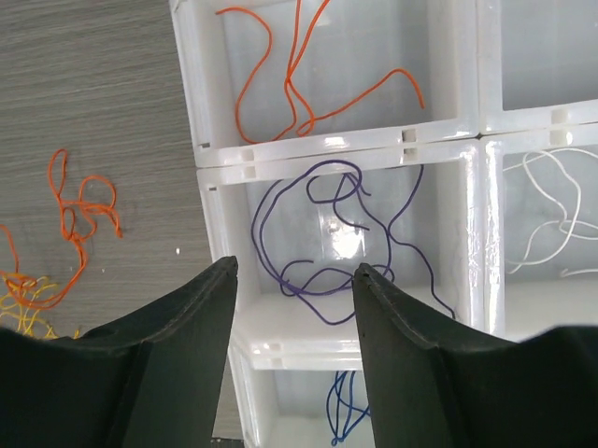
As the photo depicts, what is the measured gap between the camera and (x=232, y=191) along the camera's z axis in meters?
0.269

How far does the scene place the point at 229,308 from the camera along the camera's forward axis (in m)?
0.133

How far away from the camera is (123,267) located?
1.090ft

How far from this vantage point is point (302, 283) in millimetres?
298

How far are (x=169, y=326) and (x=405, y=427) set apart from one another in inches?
2.17

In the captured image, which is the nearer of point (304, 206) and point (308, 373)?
point (304, 206)

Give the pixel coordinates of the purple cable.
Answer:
(344, 162)

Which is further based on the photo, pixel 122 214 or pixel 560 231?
pixel 122 214

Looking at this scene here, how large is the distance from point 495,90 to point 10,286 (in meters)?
0.441

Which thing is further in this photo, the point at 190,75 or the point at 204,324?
the point at 190,75

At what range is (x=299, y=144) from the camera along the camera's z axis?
203 mm

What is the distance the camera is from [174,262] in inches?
12.67

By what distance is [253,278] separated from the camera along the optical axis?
29.2 centimetres

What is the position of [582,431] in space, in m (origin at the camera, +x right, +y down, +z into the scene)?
(0.026, 0.019, 0.034)

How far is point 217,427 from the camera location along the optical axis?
1.156 ft

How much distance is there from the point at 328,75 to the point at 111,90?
17.9cm

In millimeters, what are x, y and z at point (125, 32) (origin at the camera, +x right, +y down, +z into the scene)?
(-138, -151, 286)

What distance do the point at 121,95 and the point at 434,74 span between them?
0.242 metres
